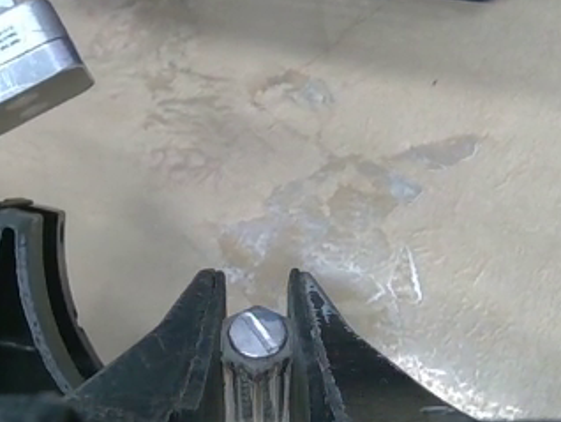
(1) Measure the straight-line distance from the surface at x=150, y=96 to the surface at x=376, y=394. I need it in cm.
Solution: 32.3
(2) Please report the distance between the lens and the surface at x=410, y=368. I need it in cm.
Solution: 23.5
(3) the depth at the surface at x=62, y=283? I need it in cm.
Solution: 24.1
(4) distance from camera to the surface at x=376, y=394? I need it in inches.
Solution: 3.2
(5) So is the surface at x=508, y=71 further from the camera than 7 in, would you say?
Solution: Yep.
